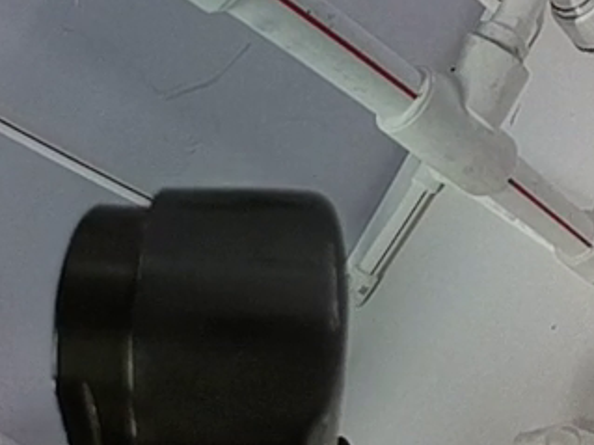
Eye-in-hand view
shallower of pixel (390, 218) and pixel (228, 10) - Pixel (228, 10)
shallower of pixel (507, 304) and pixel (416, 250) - Pixel (507, 304)
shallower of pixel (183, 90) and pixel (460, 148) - Pixel (460, 148)
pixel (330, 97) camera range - 0.785 m
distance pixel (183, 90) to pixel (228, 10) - 0.511 m
